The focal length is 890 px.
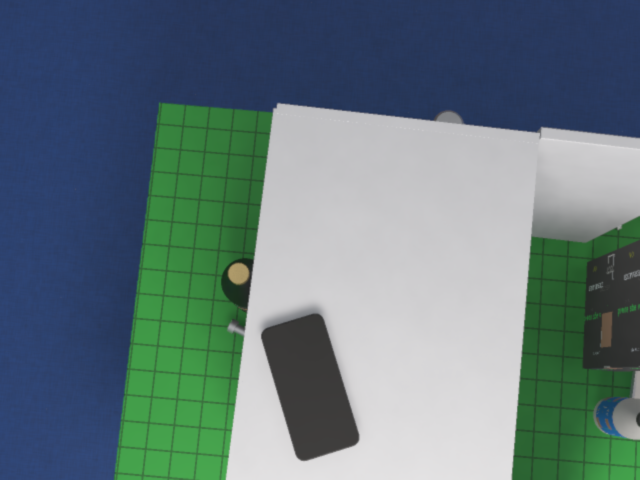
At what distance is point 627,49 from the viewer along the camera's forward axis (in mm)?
2388

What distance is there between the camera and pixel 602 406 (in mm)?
1536

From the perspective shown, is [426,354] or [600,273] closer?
[426,354]

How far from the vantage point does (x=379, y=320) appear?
981 millimetres

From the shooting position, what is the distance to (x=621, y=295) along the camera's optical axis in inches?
55.45

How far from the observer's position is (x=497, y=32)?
7.854 ft

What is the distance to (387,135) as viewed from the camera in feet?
3.323

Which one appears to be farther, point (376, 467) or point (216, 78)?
point (216, 78)

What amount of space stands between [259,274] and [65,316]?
1.420 metres

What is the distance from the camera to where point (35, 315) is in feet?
7.459

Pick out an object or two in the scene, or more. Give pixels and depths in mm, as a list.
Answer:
- phone [310,387]: 961 mm

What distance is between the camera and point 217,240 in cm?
161.6

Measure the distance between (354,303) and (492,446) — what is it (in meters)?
0.214

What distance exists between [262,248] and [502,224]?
270 millimetres

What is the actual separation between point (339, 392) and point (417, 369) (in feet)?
0.293

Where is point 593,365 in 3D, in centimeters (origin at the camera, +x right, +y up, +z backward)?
(46.7, -21.4, -152.0)

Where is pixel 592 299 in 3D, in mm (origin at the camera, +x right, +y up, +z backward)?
(477, -104, -1558)
